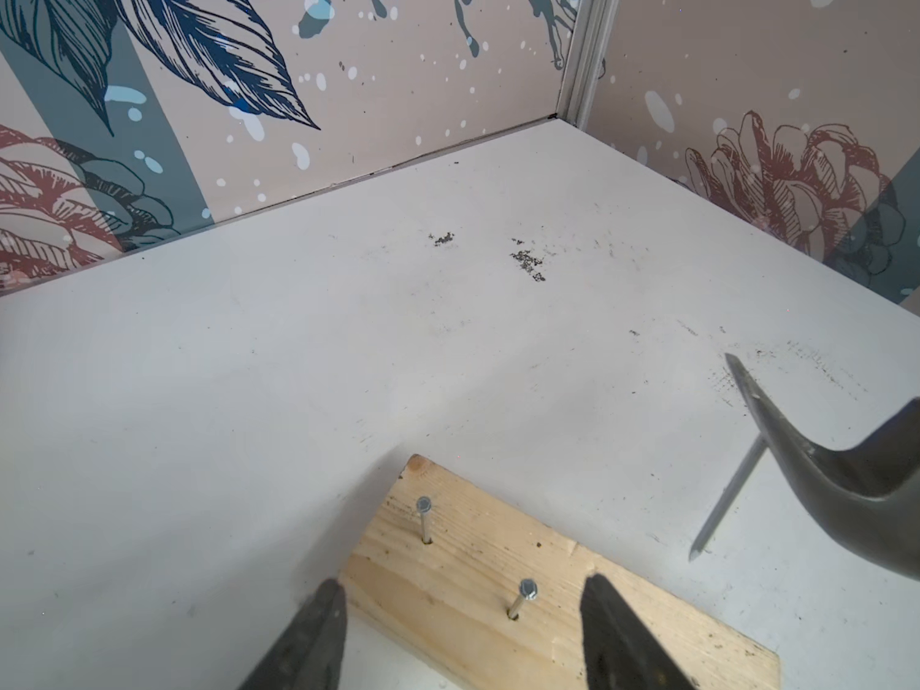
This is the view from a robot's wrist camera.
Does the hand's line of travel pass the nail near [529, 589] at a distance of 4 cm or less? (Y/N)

N.

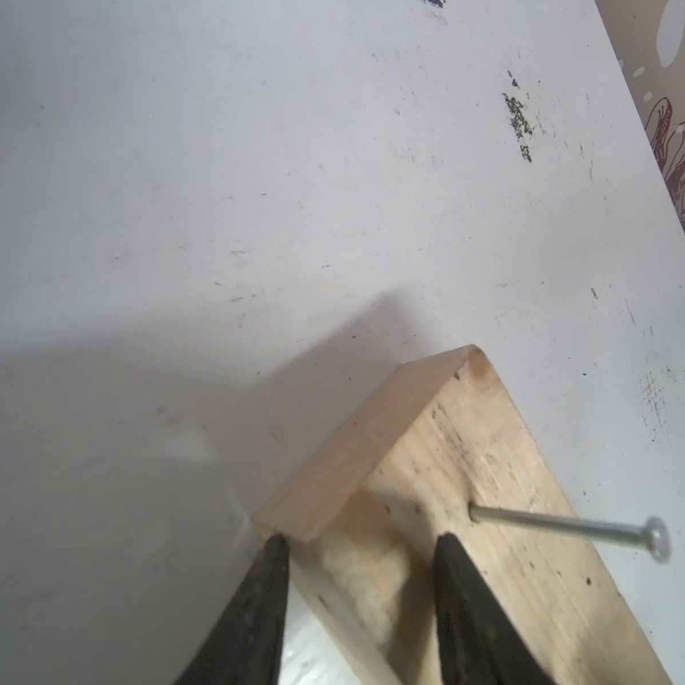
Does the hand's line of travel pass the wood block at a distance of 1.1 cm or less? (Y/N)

N.

